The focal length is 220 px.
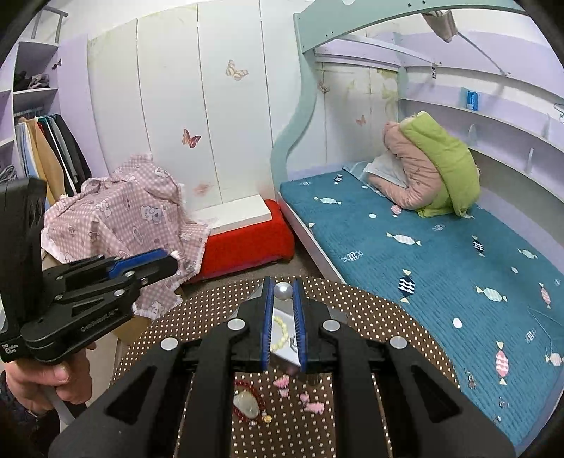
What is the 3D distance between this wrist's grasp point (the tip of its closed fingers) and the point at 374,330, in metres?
0.258

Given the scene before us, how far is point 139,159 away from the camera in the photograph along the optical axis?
108.6 centimetres

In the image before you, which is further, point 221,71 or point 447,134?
point 221,71

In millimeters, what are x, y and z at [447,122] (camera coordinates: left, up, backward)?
(-1157, 747, -1045)

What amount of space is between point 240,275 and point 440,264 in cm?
115.7

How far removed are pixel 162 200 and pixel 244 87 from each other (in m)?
0.828

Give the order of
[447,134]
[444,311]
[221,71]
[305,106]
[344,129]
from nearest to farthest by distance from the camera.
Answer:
[444,311] < [447,134] < [221,71] < [305,106] < [344,129]

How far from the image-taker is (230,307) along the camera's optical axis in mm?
374

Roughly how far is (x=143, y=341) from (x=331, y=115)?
5.205 feet

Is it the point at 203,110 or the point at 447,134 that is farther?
the point at 203,110

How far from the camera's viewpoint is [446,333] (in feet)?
1.571

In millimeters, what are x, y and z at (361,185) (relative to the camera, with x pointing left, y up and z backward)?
(-538, 295, -1372)

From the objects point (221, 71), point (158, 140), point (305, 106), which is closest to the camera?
point (221, 71)

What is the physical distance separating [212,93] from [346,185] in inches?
41.24

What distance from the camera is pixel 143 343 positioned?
0.991 ft

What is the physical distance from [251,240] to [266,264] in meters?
0.269

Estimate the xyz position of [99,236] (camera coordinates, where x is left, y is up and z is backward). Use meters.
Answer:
(0.655, -0.027, -0.578)

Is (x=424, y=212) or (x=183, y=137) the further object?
(x=183, y=137)

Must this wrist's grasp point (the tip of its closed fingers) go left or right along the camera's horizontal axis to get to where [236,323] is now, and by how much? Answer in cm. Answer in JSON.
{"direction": "left", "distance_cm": 1.7}

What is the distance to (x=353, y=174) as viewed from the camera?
1505mm

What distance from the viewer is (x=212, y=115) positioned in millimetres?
1159

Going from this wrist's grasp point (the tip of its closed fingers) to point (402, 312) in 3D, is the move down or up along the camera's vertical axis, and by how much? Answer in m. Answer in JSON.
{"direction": "down", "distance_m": 0.106}

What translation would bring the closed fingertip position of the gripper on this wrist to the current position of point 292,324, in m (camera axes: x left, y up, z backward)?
(-0.016, -0.117, -0.200)

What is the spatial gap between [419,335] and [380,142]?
1.678 m

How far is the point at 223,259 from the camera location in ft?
4.181

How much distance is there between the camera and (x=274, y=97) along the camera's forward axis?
1203 millimetres

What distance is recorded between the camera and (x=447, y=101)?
3.255ft
